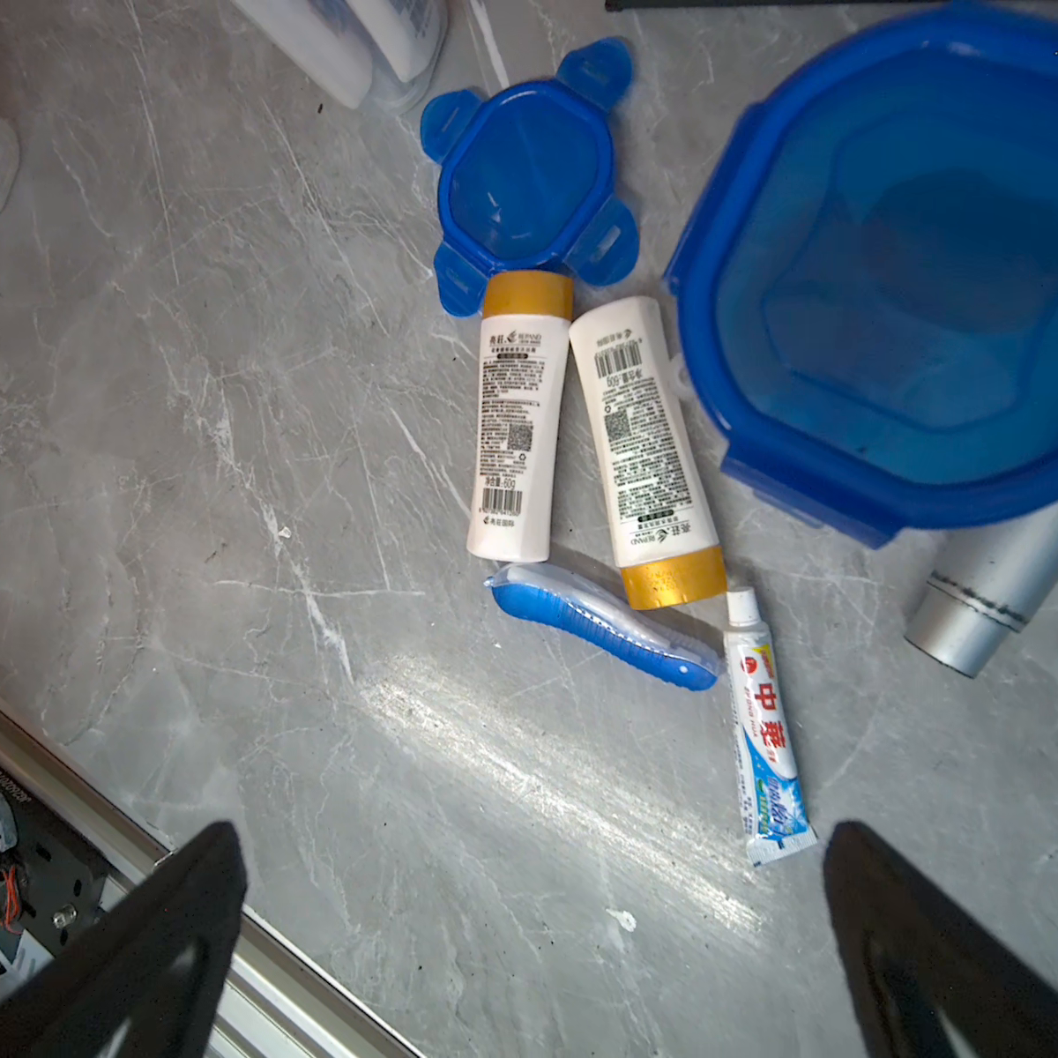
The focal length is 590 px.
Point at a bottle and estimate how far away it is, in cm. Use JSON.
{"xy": [530, 299], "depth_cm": 25.9}
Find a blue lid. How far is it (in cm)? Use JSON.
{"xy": [525, 148], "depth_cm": 27.3}
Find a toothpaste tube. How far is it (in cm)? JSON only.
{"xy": [771, 795], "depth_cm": 23.9}
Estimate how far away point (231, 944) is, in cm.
9.3
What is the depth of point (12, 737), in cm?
40.5
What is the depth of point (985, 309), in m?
0.10
